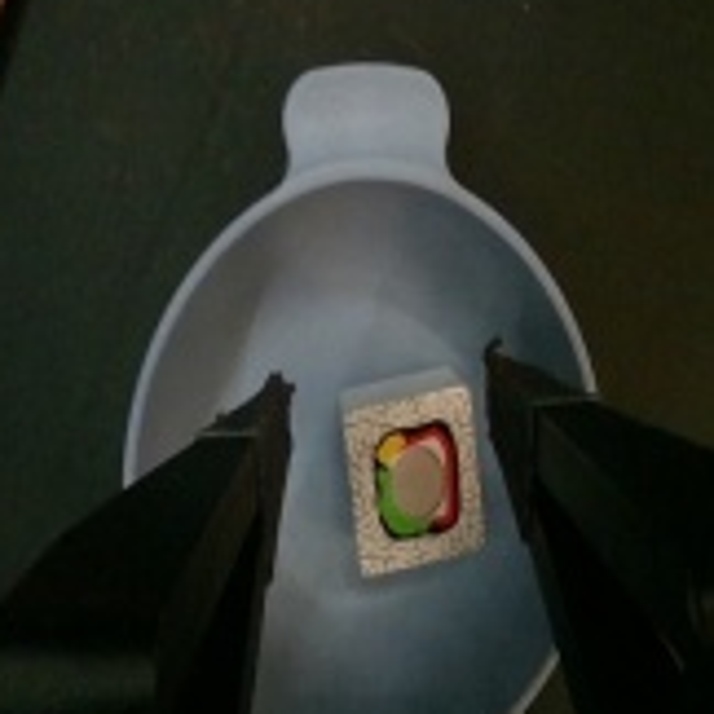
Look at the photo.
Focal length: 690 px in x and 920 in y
<question>How far is point (473,19) from where the picture was taken?</question>
<answer>194 mm</answer>
<question>Could you estimate how far point (310,19) is from the camera?</question>
<answer>192 mm</answer>
<question>I'm checking: point (160,231) further than 400 mm from the camera? True or false?</question>
<answer>false</answer>
<question>What's the depth of point (41,306) in this frame?</question>
<answer>198 mm</answer>
<question>Roughly how far is point (152,209) from point (539,63) in the actual scene?</question>
<answer>116 mm</answer>
<question>What's the camera's distance to point (539,63)?</question>
<answer>196 mm</answer>
